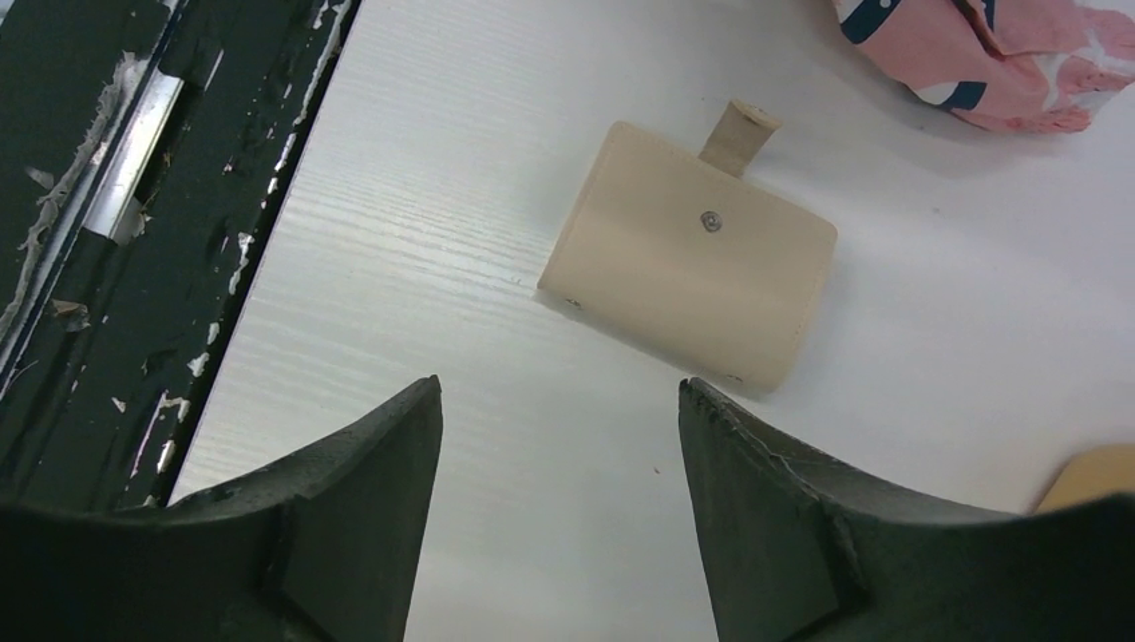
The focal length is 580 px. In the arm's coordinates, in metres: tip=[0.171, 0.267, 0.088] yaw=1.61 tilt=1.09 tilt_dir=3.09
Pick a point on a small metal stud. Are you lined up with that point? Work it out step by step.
Small metal stud: at (711, 220)
Spot straight below the gripper: (524, 405)
Error right in the image: about 0.072 m
Error up in the image: about 0.073 m
Image right, in the arm's axes = (cos(yaw), sin(yaw)) = (cos(1.61), sin(1.61)) = (-0.039, 0.999)
Image up, in the arm's axes = (-sin(yaw), cos(yaw)) = (-0.999, -0.039)
Move = error right * image right + error up * image up = 0.072 * (-0.039, 0.999) + 0.073 * (-0.999, -0.039) = (-0.076, 0.069) m
New position = tip + move = (0.171, 0.267) + (-0.076, 0.069) = (0.095, 0.336) m
Length of the move = sqrt((-0.076)^2 + 0.069^2) = 0.103 m
Lined up (within 0.02 m)? 0.103 >= 0.02, so no
